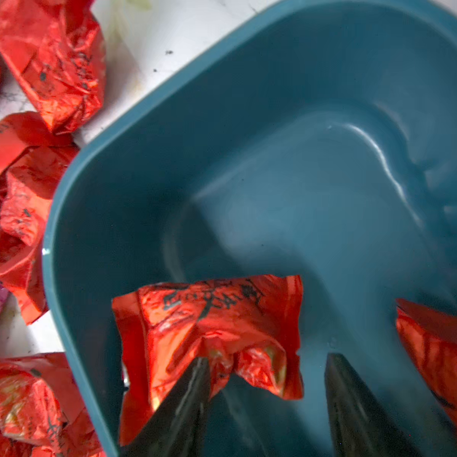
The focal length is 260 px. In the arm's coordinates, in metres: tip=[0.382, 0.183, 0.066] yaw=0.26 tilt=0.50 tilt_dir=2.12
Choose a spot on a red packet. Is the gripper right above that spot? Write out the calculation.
Red packet: pixel (216, 328)
Spot straight below the gripper: (270, 354)
Gap right in the picture ≈ -0.022 m
Gap up in the picture ≈ 0.011 m
Picture right, in the arm's axes = (cos(yaw), sin(yaw)) = (cos(0.26), sin(0.26)) = (0.966, 0.257)
Picture up, in the arm's axes = (-sin(yaw), cos(yaw)) = (-0.257, 0.966)
Move = gap right * picture right + gap up * picture up = -0.022 * (0.966, 0.257) + 0.011 * (-0.257, 0.966) = (-0.024, 0.005) m
New position = tip + move = (0.382, 0.183) + (-0.024, 0.005) = (0.358, 0.188) m
Distance to move = sqrt((-0.024)^2 + 0.005^2) = 0.025 m
Lined up (within 0.02 m)? 0.025 >= 0.02, so no
